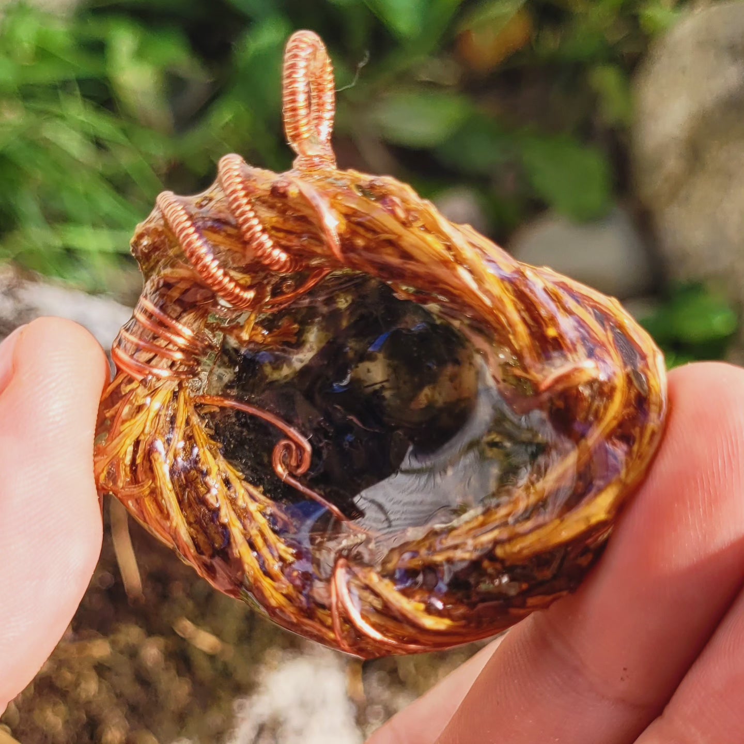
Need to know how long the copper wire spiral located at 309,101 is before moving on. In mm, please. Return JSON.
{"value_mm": 12}
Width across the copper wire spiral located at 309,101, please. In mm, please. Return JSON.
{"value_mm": 5}
